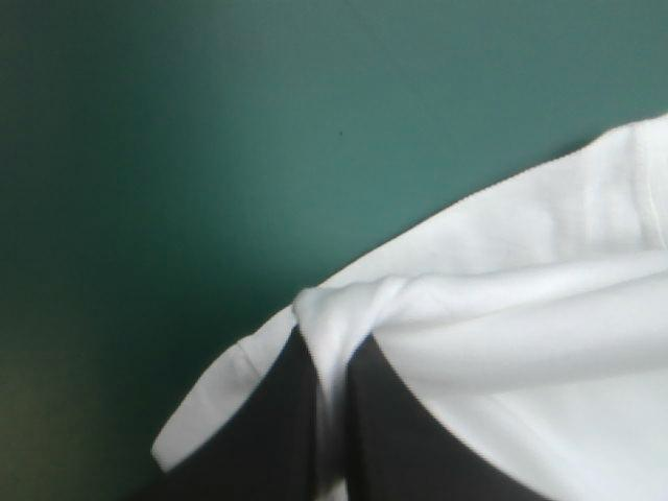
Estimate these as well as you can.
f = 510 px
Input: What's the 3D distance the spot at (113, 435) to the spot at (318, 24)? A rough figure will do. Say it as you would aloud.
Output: Sixteen centimetres.
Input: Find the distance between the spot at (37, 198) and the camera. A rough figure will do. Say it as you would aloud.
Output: Seventeen centimetres.
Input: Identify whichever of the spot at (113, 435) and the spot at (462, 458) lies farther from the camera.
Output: The spot at (113, 435).
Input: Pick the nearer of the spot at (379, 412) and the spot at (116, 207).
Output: The spot at (379, 412).
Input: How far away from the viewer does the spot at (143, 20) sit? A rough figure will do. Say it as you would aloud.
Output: Eighteen centimetres.
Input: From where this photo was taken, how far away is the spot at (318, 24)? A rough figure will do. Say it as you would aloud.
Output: Nineteen centimetres.
